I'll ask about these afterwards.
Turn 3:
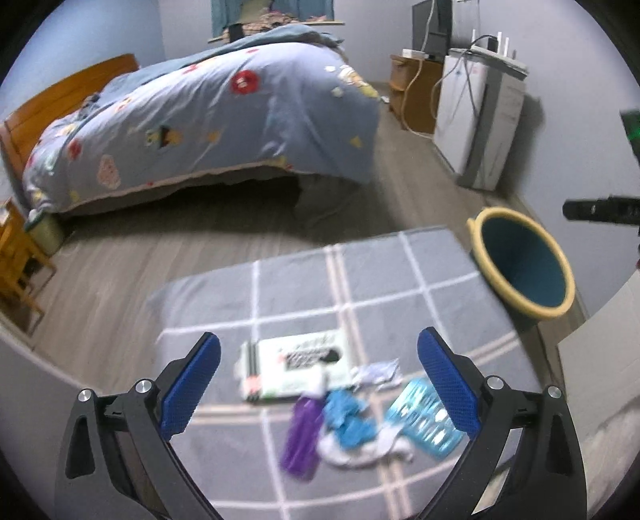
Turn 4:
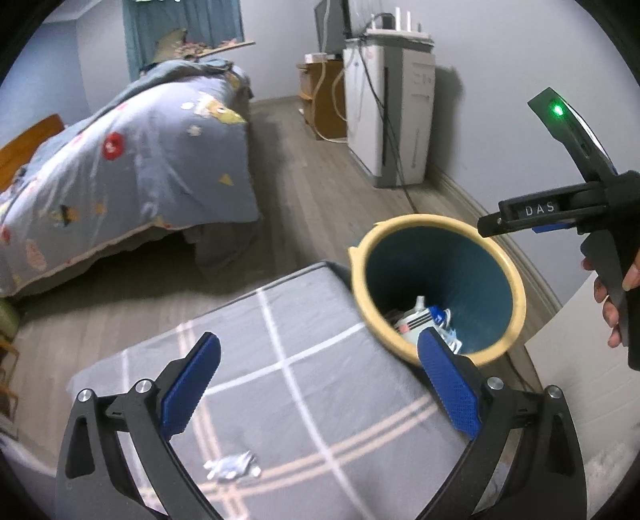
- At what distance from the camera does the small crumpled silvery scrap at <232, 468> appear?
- roughly 18.1 cm
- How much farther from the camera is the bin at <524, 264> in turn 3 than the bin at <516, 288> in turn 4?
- 17.0 cm
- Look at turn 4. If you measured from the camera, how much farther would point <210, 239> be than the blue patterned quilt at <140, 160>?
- roughly 20.9 cm
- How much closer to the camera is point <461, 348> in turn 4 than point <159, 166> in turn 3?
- 23.7 cm
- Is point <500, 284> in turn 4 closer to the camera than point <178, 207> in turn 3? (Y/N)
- Y
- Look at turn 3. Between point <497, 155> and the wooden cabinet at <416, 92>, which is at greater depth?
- the wooden cabinet at <416, 92>
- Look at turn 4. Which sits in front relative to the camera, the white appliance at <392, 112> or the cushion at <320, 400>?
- the cushion
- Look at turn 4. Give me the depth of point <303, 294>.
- roughly 33.6 cm
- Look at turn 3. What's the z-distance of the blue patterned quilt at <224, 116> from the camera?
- roughly 54.7 cm
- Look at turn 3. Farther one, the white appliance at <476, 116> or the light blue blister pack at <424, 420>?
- the white appliance
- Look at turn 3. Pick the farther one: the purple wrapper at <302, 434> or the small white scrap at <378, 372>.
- the small white scrap
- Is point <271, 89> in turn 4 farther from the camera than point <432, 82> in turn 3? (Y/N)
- Y
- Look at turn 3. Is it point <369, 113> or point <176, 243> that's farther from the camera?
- point <176, 243>
